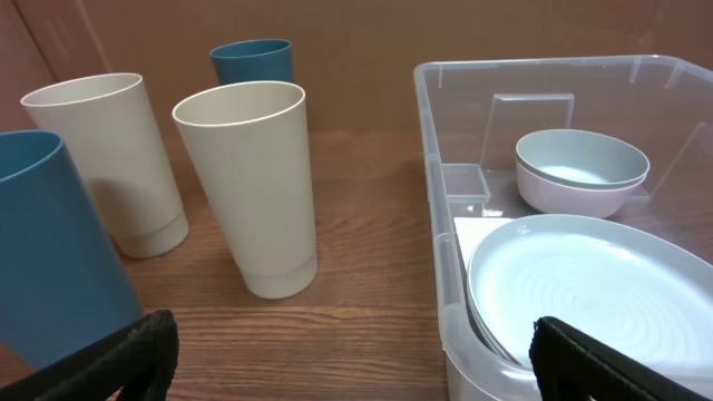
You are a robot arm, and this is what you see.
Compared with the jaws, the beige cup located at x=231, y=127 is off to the left.
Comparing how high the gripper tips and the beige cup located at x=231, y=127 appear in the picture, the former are lower.
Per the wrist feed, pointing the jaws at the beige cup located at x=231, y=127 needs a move up.
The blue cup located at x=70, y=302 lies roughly 0.22 metres from the fingertips.
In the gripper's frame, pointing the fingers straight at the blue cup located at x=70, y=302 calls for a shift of 0.18 metres left and 0.08 metres down.
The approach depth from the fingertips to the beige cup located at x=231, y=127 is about 0.14 metres.
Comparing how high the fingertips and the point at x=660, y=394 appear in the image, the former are higher.
